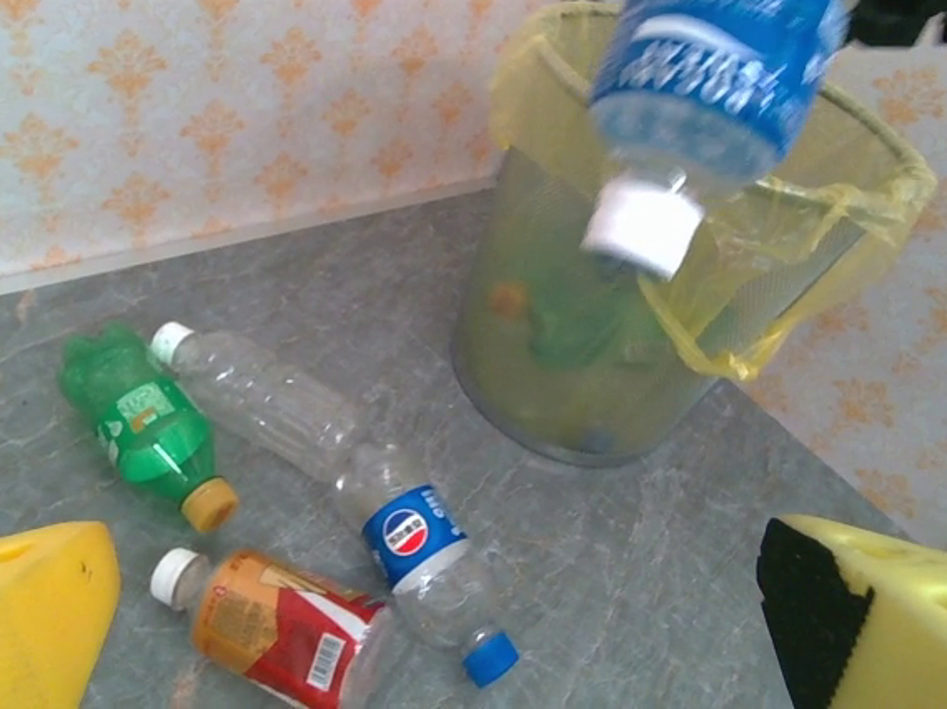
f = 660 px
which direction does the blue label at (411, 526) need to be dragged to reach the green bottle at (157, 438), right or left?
left
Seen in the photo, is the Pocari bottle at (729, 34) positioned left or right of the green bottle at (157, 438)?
right
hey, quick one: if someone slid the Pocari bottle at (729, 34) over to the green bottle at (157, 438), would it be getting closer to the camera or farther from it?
farther
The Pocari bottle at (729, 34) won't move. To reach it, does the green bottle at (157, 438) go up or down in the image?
up
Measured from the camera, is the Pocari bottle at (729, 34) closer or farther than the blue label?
closer
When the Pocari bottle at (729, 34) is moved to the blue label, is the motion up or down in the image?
down
